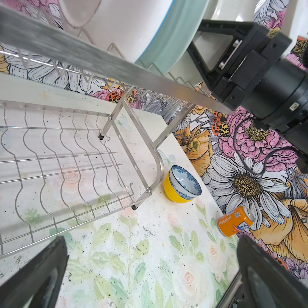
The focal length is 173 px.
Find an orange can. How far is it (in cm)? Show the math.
Pixel: (234, 221)
Edges: (220, 230), (246, 214)
Size in the image = √((246 - 220)² + (230 - 214)²) = 31 px
Physical size ≈ 10.7 cm
Distance from the camera = focal length × physical size / size in the image = 173 × 10.7 / 31 = 59.7 cm
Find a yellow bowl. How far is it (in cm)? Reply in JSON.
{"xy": [173, 194], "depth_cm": 52.9}
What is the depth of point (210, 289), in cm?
45.2
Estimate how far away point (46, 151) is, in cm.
40.1
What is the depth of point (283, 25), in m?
0.160
